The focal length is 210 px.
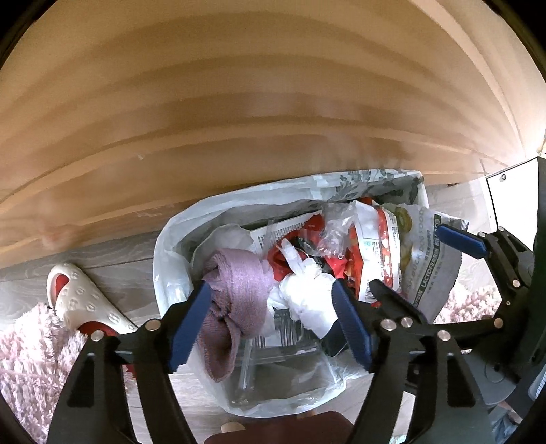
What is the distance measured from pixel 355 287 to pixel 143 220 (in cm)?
21.8

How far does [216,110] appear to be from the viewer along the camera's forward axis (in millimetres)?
62

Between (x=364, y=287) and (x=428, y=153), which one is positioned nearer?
(x=428, y=153)

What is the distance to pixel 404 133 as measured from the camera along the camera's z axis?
101 mm

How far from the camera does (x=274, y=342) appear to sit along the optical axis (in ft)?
0.623

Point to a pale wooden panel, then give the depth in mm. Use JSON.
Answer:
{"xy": [239, 102], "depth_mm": 62}

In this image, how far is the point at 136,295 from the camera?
0.273 meters

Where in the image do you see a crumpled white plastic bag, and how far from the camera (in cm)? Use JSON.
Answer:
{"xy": [307, 297], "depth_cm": 17.9}

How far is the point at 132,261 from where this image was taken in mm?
276

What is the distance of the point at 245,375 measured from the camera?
15.3cm

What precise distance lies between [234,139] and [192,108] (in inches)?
1.11

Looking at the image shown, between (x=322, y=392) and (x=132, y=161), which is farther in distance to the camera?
(x=322, y=392)

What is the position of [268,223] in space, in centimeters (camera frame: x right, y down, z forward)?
(-0.2, -0.7, 22.8)

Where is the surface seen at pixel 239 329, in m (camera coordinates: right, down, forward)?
(-0.022, 0.073, 0.141)

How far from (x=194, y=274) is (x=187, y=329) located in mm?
86

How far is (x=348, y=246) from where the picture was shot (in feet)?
0.682

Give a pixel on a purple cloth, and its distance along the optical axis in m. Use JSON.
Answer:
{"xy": [239, 273], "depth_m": 0.142}

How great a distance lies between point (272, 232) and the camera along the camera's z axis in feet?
0.747

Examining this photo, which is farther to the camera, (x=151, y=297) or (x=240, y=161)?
(x=151, y=297)

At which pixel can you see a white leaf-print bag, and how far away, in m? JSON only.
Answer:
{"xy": [164, 260], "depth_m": 0.116}

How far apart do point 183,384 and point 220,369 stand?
26.5 cm

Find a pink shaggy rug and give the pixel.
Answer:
[31,345]
